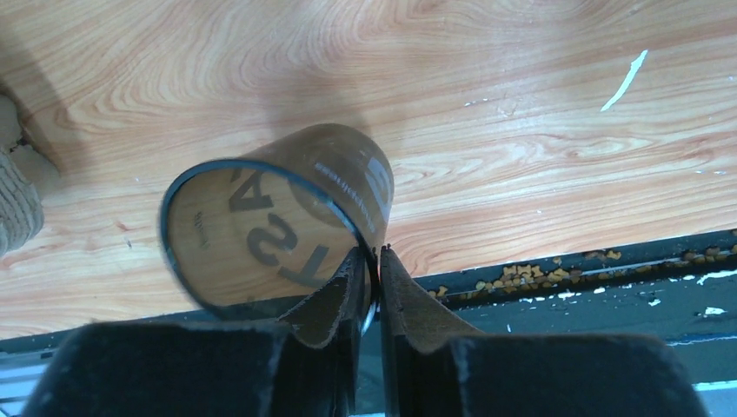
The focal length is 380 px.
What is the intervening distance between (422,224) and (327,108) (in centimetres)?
9.8

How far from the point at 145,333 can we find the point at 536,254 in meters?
0.262

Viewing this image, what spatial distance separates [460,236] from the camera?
257 millimetres

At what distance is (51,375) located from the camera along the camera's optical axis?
0.032 metres

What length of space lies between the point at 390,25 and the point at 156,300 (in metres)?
0.281

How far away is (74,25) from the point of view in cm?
20.6

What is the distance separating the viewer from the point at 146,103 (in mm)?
225

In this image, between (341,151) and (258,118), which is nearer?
(341,151)

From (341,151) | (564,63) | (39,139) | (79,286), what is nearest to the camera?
(341,151)

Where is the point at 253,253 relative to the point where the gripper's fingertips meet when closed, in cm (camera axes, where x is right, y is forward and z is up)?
(-5.5, 2.3, -0.1)

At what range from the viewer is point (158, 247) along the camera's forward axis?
0.925ft

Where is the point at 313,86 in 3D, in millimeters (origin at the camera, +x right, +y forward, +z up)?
(-35, 213, 71)

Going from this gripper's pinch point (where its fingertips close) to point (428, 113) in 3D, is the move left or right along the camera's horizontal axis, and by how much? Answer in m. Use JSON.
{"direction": "right", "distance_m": 0.032}

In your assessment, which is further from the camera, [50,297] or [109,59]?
[50,297]

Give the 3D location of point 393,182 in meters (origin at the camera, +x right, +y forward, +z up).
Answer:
(0.011, 0.233, 0.019)

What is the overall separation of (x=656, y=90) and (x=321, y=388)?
23.5 centimetres

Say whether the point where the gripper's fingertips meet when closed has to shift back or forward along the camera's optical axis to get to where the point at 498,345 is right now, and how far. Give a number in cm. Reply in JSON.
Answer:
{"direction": "back", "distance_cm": 11.6}

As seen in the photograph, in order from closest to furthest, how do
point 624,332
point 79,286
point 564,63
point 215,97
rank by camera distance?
point 564,63
point 215,97
point 624,332
point 79,286

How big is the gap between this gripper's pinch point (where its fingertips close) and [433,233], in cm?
11.5

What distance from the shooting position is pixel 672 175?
223 millimetres

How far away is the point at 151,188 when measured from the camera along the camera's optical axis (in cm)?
25.6

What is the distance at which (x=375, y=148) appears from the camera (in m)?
0.219

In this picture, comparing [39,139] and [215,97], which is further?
[39,139]

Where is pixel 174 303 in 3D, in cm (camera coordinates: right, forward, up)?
(-16.8, 31.2, -7.6)

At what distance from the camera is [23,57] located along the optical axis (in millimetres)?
217

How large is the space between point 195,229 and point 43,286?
0.261 m

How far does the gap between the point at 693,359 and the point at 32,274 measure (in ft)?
1.767
